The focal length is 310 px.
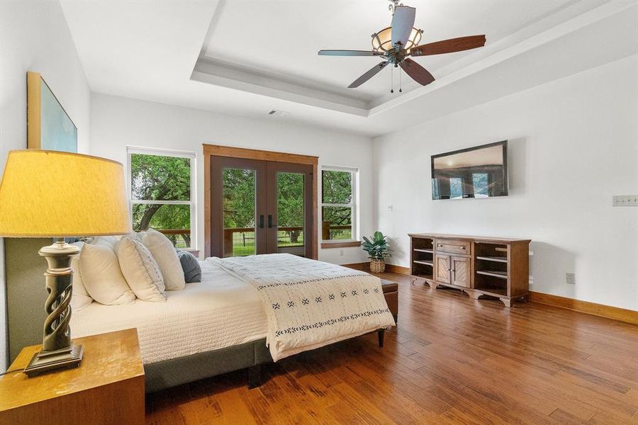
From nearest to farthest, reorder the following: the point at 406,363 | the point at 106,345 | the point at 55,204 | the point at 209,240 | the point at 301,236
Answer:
1. the point at 55,204
2. the point at 106,345
3. the point at 406,363
4. the point at 209,240
5. the point at 301,236

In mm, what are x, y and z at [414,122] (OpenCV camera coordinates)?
(1646, -1548, 5367)

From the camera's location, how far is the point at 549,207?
380cm

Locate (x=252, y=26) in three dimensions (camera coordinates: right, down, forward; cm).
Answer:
(-63, -178, 298)

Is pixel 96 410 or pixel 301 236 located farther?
pixel 301 236

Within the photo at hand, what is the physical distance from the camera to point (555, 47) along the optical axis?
9.61ft

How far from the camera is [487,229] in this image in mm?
4453

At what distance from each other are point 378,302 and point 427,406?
817mm

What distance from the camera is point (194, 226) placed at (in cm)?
461

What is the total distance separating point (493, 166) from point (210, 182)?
4051mm

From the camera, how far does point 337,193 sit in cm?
615

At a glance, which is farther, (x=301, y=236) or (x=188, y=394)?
(x=301, y=236)

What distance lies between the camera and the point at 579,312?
346cm

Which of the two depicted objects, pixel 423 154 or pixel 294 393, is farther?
pixel 423 154

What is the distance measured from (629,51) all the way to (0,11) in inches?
187

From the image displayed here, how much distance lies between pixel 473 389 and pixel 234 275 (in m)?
1.84

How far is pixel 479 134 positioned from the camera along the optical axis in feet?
15.0

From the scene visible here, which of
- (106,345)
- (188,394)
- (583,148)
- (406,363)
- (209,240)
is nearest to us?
(106,345)

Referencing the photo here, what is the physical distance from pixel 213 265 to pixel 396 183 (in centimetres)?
398

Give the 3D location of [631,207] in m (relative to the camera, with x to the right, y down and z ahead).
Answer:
(3.18, -0.05, 3.16)

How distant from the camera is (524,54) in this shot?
3039 mm

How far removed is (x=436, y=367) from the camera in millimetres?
2203

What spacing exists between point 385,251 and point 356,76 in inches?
130
